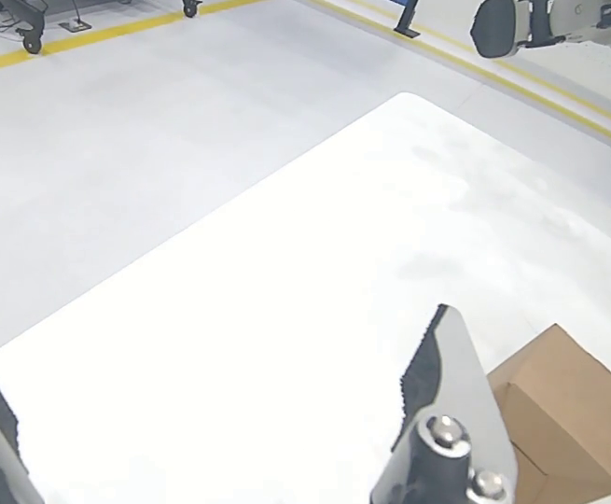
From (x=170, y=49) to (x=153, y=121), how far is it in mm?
672

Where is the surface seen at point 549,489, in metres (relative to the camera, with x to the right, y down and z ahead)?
(0.153, 0.148, 0.297)

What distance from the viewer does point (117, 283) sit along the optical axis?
328 mm

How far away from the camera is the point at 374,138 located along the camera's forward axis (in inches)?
24.76

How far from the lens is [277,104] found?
195.9 centimetres

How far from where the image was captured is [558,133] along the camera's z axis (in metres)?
2.636

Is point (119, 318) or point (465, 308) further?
point (465, 308)

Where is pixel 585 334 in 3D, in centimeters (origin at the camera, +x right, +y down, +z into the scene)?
(27.5, 8.3, 49.3)

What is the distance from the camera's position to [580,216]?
2.186ft

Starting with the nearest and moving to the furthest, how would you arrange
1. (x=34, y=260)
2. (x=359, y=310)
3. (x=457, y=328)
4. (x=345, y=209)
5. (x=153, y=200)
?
(x=457, y=328) < (x=359, y=310) < (x=345, y=209) < (x=34, y=260) < (x=153, y=200)

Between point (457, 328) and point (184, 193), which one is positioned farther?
point (184, 193)

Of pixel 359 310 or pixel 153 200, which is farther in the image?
pixel 153 200

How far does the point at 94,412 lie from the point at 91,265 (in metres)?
0.908

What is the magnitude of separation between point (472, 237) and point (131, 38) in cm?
204.4

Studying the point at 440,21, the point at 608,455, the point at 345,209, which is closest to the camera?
the point at 608,455

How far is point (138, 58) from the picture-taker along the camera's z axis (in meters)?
1.921

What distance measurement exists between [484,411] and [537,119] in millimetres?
2944

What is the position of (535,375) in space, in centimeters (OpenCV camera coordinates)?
(14.1, 7.7, 30.0)

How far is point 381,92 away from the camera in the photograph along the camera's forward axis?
7.702 feet

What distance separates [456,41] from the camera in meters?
3.012

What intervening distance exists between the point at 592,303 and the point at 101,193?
118.0cm

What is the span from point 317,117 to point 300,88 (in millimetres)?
245

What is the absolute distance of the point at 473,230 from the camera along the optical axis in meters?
0.552
